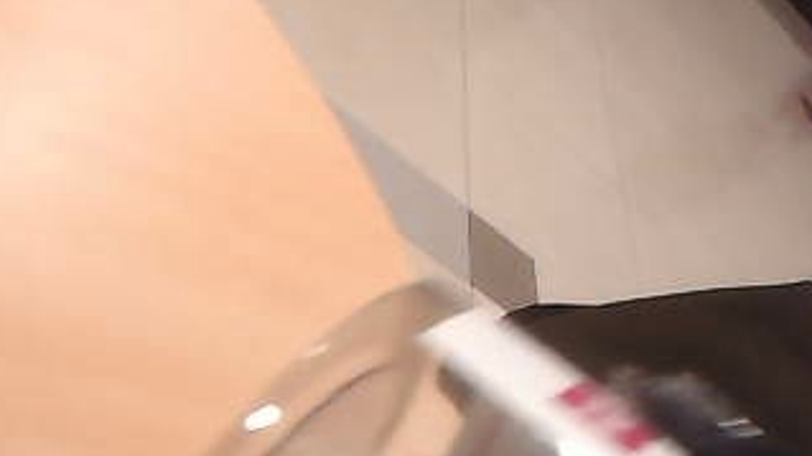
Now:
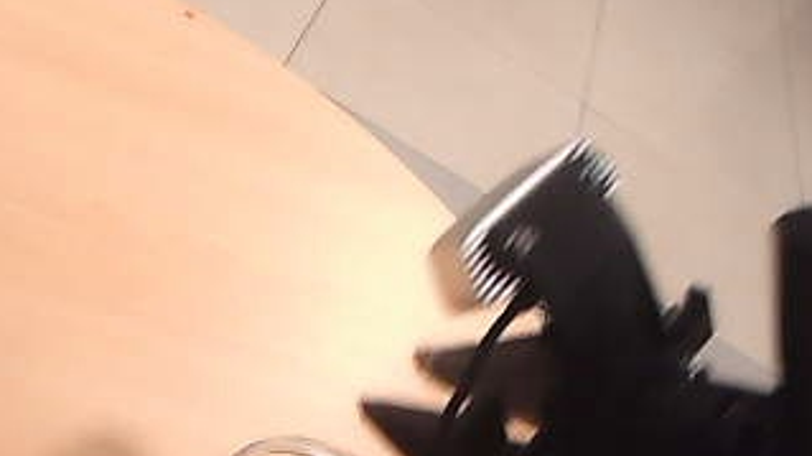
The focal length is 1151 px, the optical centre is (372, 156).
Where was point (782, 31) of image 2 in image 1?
out of view
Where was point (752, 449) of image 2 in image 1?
moved
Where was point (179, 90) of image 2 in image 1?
out of view
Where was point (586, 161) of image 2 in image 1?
moved
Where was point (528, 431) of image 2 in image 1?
moved
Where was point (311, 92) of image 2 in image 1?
out of view
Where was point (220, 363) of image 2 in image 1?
out of view
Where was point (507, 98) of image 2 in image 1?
out of view
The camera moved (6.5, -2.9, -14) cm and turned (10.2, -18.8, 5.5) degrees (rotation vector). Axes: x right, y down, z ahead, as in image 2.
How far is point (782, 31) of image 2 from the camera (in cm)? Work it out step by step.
Match in image 1: out of view, so can't triangulate
Depth by eye: about 307.5 cm
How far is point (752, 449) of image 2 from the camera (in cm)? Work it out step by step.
Match in image 1: it moved, so can't triangulate
Depth by eye: about 33.2 cm
